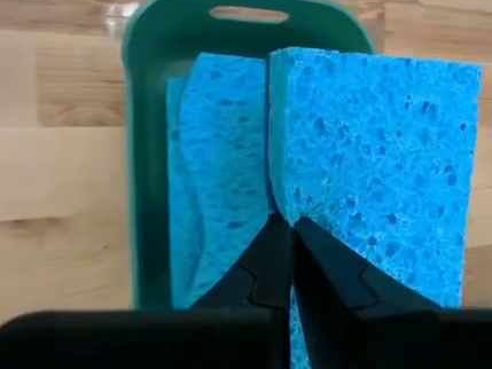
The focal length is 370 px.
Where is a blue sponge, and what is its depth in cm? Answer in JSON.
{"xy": [375, 115], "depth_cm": 10.2}
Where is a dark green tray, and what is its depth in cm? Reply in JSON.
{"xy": [156, 37], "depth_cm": 16.2}
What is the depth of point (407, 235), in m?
0.107
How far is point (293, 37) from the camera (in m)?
0.171
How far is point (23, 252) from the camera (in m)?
0.178
